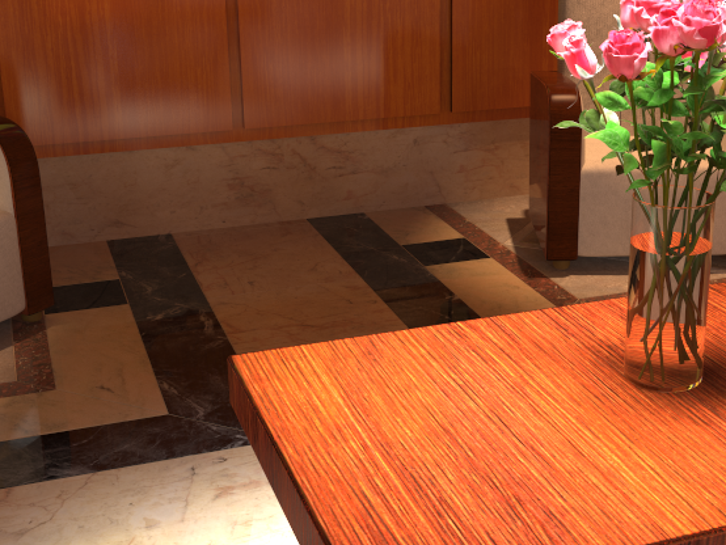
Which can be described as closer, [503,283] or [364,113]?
[503,283]

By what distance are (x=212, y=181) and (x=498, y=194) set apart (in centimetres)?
115

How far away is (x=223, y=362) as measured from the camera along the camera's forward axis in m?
3.17

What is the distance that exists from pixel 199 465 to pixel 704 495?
57.4 inches

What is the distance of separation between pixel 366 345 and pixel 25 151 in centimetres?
177

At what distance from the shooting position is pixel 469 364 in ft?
5.95

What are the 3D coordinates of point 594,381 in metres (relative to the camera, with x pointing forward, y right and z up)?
(1.74, 0.35, -0.17)

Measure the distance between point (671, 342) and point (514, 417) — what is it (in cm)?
26

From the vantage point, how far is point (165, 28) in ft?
13.1

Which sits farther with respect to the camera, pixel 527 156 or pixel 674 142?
pixel 527 156

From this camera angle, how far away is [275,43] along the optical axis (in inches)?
163

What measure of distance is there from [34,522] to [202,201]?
1986 mm

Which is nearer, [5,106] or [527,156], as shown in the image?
[5,106]

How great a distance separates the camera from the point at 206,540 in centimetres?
235

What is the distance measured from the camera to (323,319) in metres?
3.45

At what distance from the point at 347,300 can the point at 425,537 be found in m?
2.24

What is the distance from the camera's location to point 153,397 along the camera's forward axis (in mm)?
2981

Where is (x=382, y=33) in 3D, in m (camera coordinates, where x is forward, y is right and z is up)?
(4.23, 0.07, 0.88)

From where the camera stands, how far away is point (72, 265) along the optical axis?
397 centimetres

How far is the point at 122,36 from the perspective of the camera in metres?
3.97

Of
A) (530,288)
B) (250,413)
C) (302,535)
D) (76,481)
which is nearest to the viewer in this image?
(302,535)

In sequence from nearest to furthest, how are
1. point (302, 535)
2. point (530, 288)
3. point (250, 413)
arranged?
1. point (302, 535)
2. point (250, 413)
3. point (530, 288)

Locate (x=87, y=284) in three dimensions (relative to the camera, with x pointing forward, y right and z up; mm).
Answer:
(3779, -874, -38)
